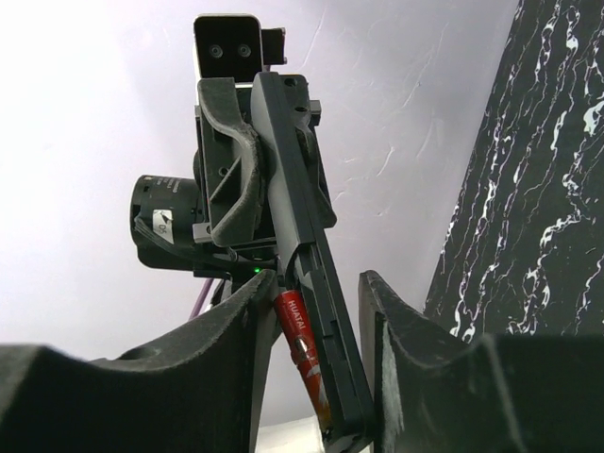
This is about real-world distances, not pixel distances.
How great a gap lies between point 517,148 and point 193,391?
635mm

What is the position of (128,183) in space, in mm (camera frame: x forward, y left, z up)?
(680, 275, 69)

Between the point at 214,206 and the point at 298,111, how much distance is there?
7.0 cm

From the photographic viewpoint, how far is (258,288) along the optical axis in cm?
12.3

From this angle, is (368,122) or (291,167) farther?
(368,122)

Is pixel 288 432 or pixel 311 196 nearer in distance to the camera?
pixel 311 196

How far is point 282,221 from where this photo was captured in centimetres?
14.5

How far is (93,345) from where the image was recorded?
0.715 m

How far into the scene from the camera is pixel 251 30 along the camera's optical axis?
10.55 inches

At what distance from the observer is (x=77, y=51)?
0.641 m

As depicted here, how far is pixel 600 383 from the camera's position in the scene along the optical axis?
3.0 centimetres

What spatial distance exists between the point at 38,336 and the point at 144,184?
54.5cm

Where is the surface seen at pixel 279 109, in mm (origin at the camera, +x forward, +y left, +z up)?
(163, 8, 46)

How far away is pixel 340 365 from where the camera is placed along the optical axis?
11.0 centimetres

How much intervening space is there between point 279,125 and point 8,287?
71.0 cm

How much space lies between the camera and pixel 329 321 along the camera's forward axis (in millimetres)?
117

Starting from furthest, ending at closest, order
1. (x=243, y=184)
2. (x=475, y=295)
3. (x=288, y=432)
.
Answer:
(x=475, y=295) > (x=288, y=432) > (x=243, y=184)

